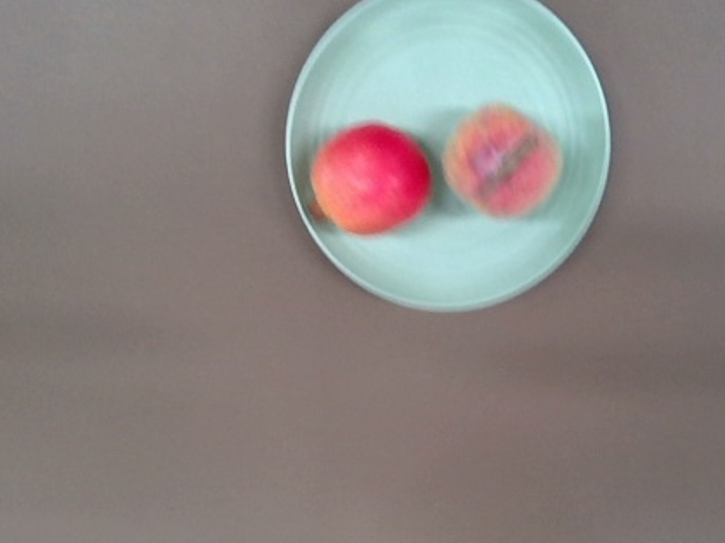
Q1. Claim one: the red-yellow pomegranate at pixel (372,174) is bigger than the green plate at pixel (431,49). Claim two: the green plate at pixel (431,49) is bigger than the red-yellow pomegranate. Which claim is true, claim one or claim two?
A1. claim two

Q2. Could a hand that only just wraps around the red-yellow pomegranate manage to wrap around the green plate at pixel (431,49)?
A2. no

